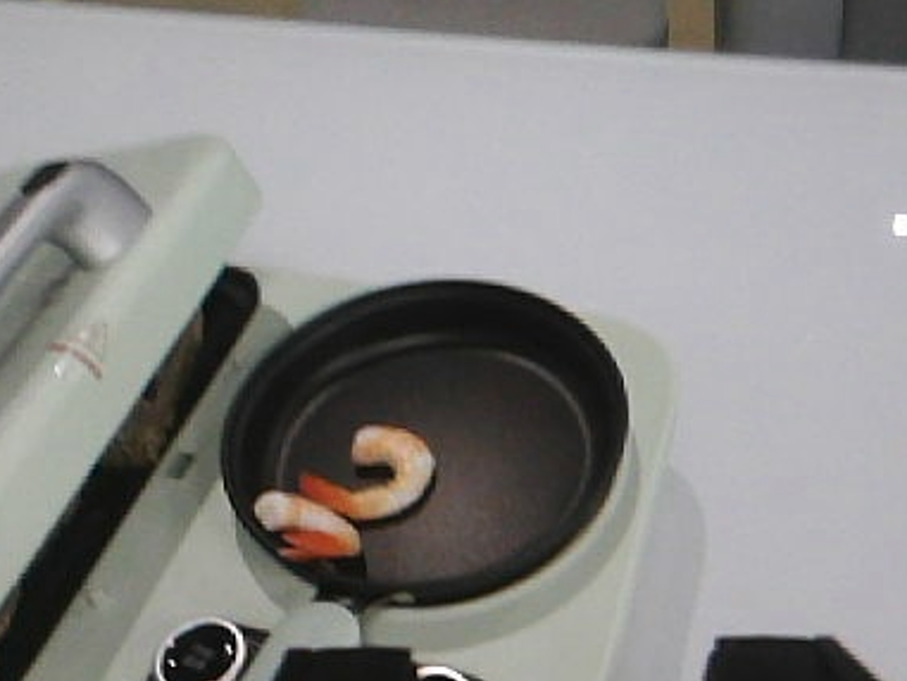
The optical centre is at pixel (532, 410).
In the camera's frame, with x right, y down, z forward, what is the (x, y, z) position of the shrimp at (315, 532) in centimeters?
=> (-8.2, 4.6, 44.0)
